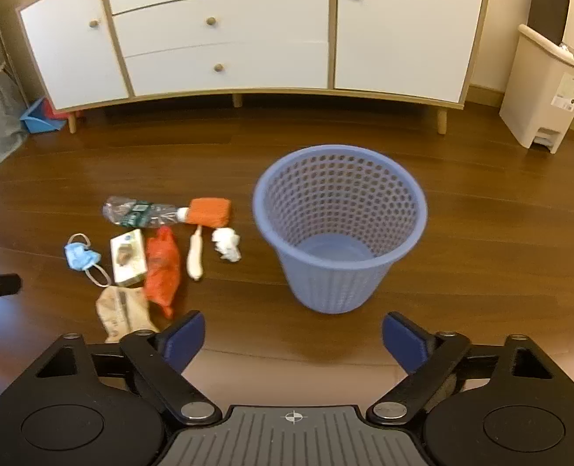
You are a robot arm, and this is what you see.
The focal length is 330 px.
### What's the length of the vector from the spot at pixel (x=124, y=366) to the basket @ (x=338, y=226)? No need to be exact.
55 centimetres

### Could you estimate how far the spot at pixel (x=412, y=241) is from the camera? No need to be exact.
37 centimetres

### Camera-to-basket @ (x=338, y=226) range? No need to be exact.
60 centimetres

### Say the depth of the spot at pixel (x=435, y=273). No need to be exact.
59 centimetres

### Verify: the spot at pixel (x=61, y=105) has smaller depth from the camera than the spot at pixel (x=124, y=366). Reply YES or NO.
NO

